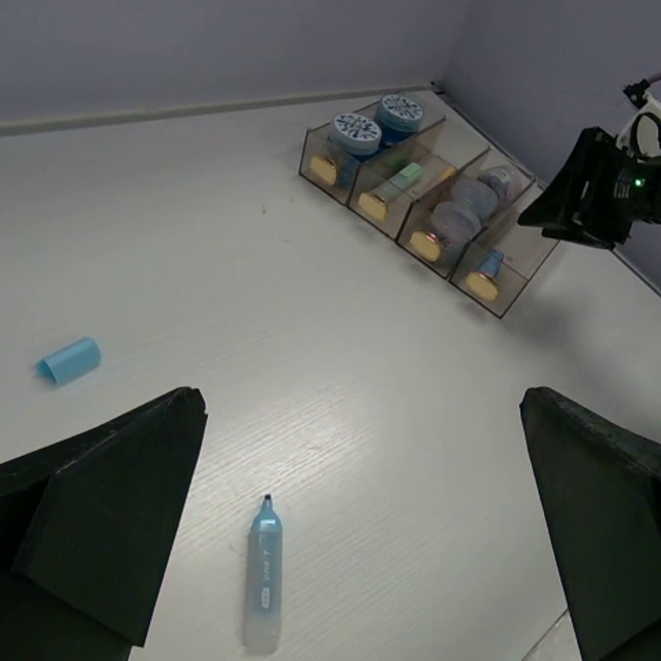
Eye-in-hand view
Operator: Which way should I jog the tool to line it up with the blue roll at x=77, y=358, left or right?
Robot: The blue roll at x=77, y=358? left.
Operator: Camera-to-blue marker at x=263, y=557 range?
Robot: 14.9 inches, roughly.
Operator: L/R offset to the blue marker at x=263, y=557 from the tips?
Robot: Estimate: 3.1 inches left.
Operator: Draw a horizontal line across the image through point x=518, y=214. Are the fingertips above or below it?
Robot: The fingertips appear below point x=518, y=214 in the image.
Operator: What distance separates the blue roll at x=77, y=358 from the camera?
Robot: Approximately 16.6 inches.
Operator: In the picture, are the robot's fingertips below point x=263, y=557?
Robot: No.
